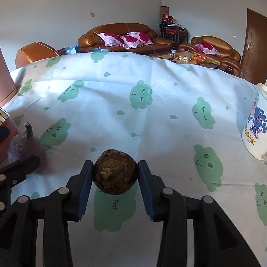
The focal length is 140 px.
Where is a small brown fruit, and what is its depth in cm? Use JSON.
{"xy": [115, 175], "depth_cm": 10.3}
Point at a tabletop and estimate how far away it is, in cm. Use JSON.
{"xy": [158, 130], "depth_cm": 18.9}
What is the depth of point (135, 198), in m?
0.125
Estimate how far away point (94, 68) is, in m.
0.287
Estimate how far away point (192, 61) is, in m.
1.394
